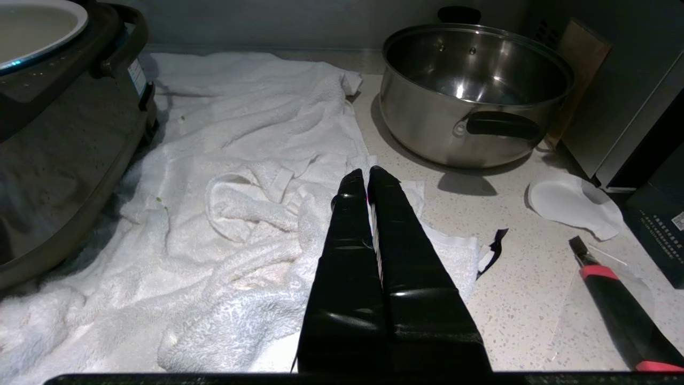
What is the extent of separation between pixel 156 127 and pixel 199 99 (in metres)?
0.091

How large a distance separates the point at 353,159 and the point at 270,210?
13.2 cm

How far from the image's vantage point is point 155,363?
0.267 m

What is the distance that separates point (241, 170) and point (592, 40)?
1.448 ft

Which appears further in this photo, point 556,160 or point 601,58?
point 556,160

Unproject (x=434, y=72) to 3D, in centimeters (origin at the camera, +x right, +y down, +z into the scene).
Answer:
(14.2, -18.4, 53.5)

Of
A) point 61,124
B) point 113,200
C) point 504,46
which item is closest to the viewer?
point 61,124

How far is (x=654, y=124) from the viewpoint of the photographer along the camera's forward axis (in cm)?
32.7

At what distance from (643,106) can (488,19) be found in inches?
13.00

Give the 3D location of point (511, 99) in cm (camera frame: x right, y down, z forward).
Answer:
(24.4, -13.3, 49.7)

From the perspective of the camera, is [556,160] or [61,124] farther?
[556,160]

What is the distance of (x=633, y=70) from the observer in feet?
1.152

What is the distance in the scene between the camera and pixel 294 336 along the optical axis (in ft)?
0.916

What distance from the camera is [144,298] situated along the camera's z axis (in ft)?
1.013

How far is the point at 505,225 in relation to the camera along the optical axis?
1.256 feet

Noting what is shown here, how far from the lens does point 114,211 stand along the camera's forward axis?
0.375m

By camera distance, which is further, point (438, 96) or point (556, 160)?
point (556, 160)

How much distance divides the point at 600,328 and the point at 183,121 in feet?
1.776

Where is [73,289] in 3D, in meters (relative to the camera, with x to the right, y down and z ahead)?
(-0.239, 0.087, 0.305)

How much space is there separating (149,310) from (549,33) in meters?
0.607

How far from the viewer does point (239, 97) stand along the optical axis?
533 millimetres

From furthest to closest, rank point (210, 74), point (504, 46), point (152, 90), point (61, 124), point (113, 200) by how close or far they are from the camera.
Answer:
point (210, 74), point (504, 46), point (152, 90), point (113, 200), point (61, 124)

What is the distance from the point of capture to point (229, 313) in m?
0.279
